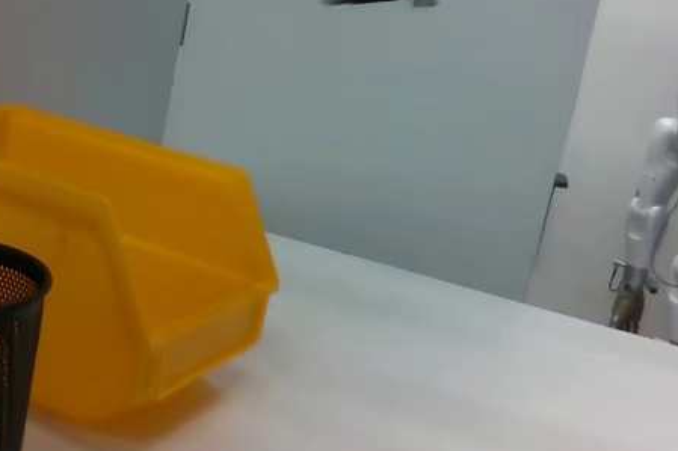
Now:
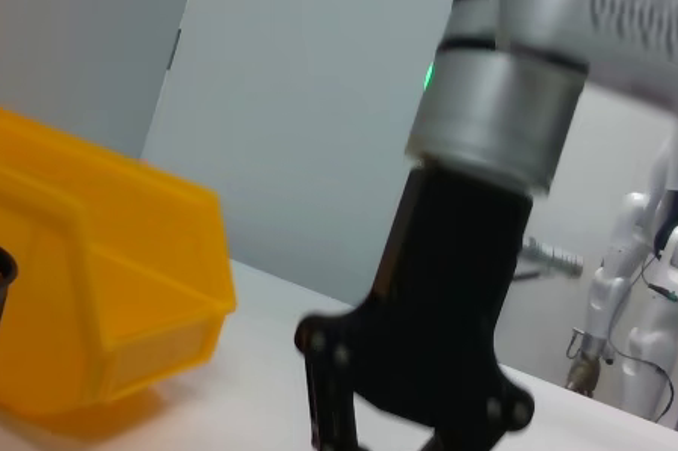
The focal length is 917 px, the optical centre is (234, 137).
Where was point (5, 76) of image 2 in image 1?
[16, 71]
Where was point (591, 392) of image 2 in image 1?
[637, 324]
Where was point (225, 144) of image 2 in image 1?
[247, 115]
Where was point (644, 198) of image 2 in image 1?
[674, 123]
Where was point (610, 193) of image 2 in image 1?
[636, 121]
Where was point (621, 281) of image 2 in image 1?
[658, 209]
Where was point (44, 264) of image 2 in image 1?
[78, 266]
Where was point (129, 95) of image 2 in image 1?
[144, 77]
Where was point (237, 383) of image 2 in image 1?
[288, 362]
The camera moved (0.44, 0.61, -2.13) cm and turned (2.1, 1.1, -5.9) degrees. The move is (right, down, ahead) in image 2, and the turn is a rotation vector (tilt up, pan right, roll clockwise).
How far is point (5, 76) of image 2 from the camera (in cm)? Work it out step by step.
Match in image 1: (16, 71)
Lens distortion: small
Corrected for the turn = (16, 71) rotated by (-2.1, -1.1, 5.9) degrees = (4, 81)
Parallax in y = 81 − 76 = 5 px, too small to triangulate
Depth ≈ 68.4 cm
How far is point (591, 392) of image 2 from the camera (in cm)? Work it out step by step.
Match in image 1: (637, 324)
Lens distortion: small
Corrected for the turn = (637, 324) rotated by (-2.1, -1.1, 5.9) degrees = (597, 397)
Parallax in x = 597 − 591 = 6 px, too small to triangulate
Depth ≈ 227.4 cm
